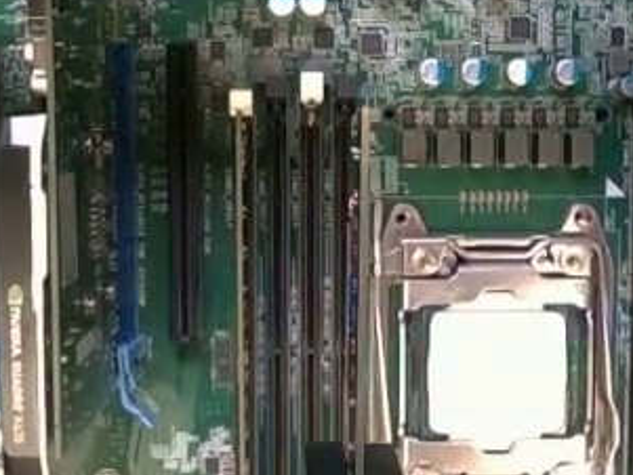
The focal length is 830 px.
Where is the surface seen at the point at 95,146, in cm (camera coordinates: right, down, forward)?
(-5.8, -2.4, 21.5)

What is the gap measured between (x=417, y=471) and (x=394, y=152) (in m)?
0.099

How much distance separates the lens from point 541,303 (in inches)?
10.14

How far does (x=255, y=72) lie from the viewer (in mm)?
252

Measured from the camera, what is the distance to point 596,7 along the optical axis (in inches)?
10.13

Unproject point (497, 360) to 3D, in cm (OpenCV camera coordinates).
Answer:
(5.5, 3.8, 25.7)

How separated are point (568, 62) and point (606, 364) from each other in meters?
0.094

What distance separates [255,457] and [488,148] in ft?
0.392

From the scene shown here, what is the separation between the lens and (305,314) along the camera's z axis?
257 millimetres

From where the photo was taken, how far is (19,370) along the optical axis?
187 mm

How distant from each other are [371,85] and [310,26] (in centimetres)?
2.6

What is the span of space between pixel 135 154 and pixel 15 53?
4.8 centimetres

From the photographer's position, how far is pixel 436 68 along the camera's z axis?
0.248 metres

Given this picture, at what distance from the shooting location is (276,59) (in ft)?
0.825

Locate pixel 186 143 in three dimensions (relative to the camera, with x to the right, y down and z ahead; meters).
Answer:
(-0.040, -0.028, 0.250)

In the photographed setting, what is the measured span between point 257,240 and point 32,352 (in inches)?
3.38

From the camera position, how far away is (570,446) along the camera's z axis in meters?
0.262

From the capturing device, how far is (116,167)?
0.832ft
